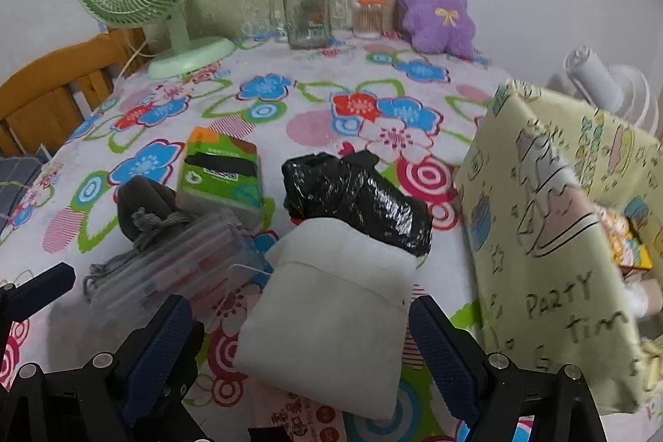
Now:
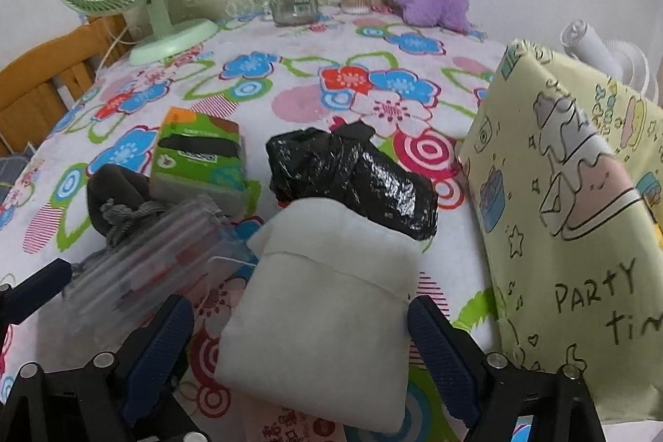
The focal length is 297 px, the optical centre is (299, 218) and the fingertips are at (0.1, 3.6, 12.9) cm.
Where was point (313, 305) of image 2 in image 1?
[320, 308]
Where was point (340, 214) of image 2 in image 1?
[345, 232]
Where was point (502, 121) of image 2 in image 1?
[491, 153]
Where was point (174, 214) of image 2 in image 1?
[198, 225]
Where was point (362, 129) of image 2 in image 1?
[367, 157]
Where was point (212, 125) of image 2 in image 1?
[233, 146]
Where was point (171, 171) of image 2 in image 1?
[198, 187]
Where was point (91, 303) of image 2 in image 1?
[117, 300]
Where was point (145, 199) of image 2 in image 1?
[172, 210]
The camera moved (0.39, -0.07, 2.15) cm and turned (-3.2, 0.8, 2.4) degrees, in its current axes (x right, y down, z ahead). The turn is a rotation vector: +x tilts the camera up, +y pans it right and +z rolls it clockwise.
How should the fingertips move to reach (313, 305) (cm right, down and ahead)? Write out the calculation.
Match in image 1: (320, 308)
Lens distortion: small
Corrected for the turn = (320, 308) rotated by (3.2, -0.8, -2.4) degrees = (319, 289)
Shift in y = 289 - 305 = -16 px
Pixels from centre = 289 - 218 = 71 px
Depth = (focal length * move down - pixels from centre * move ahead) / shift = (297 * (-0.07) - 71 * 2.15) / (-16) = (-20.79 - 152.65) / (-16) = -173.44 / (-16) = 10.8 cm
Right of the camera = (x - centre x) * depth / focal length = (313 - 299) * 10.8 / 297 = 0.5 cm
Down from the camera = (y - centre y) * depth / focal length = (305 - 218) * 10.8 / 297 = 3.2 cm
From the fingertips = (right, down, depth) - fingertips = (0.5, 3.2, 10.8) - (0.1, 3.6, 12.9) = (0.4, -0.4, -2.1) cm
Is that point where the fingertips would close? yes
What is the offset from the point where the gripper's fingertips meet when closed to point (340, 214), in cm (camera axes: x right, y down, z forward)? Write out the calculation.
Match in image 1: (345, 232)
Lens distortion: small
Corrected for the turn = (345, 232) rotated by (3.2, -0.8, -2.4) degrees = (341, 214)
Shift in x = 341 - 340 = 1 px, too small to triangulate
Estimated depth: about 13.0 cm
Right of the camera = (x - centre x) * depth / focal length = (340 - 299) * 13.0 / 297 = 1.8 cm
Down from the camera = (y - centre y) * depth / focal length = (214 - 218) * 13.0 / 297 = -0.2 cm
From the fingertips = (right, down, depth) - fingertips = (1.8, -0.2, 13.0) - (0.1, 3.6, 12.9) = (1.7, -3.8, 0.1) cm
Is that point where the fingertips would close? no
